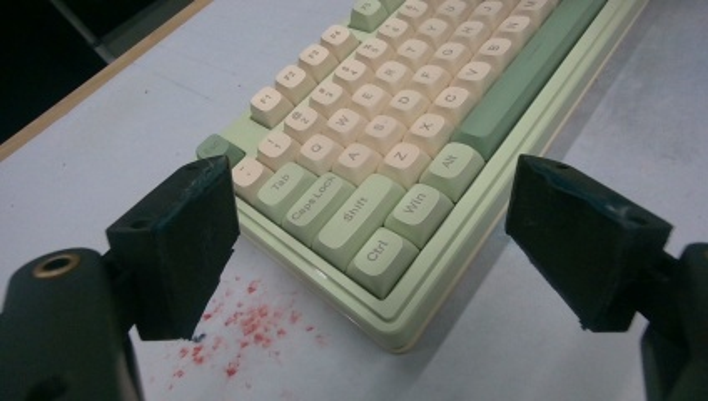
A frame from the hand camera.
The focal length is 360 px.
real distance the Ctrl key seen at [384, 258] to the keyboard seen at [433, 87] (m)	0.09
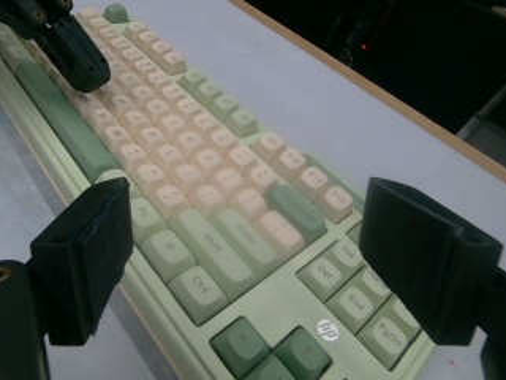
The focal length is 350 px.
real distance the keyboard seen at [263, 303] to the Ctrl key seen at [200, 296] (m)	0.03
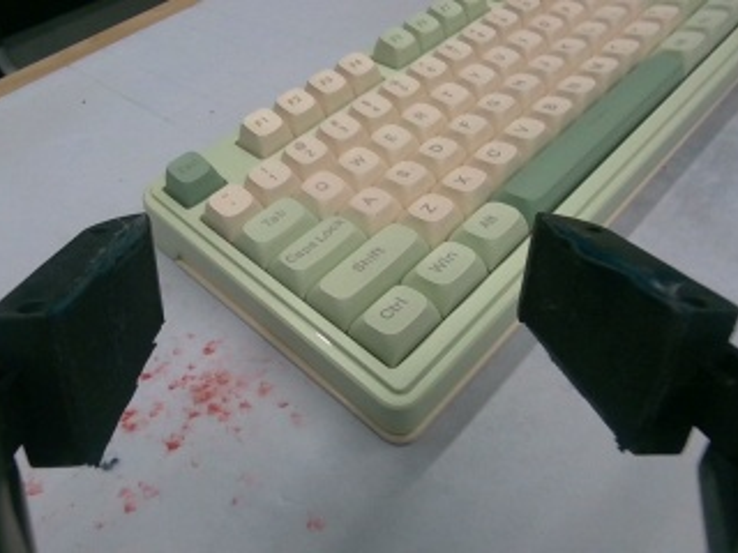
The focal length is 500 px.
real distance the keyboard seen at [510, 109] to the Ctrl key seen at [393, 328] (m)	0.12
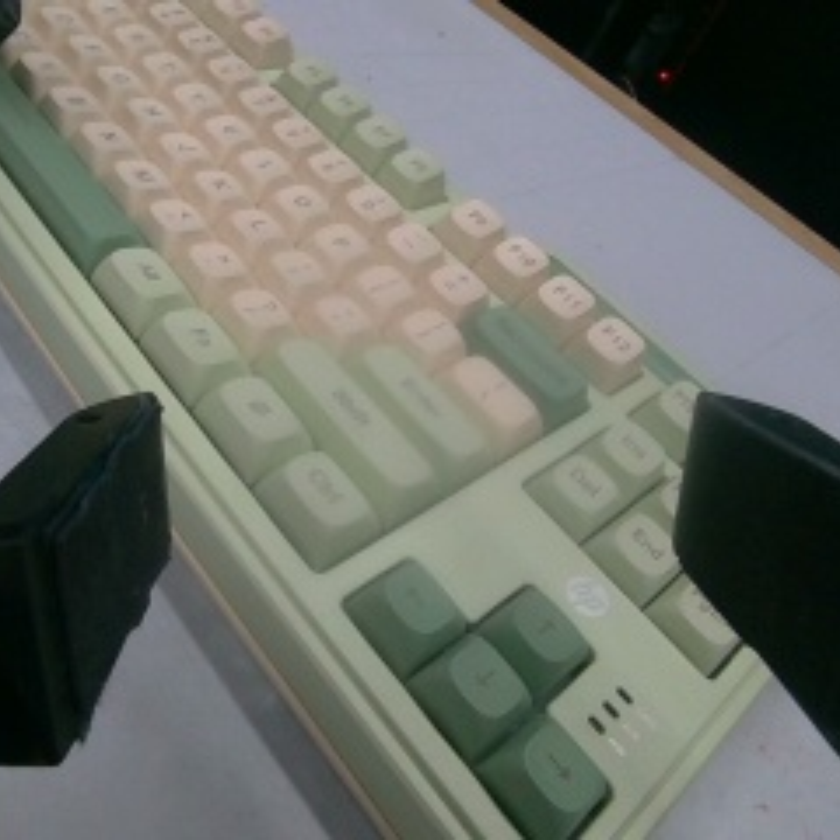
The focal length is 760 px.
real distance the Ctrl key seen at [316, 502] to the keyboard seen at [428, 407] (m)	0.04
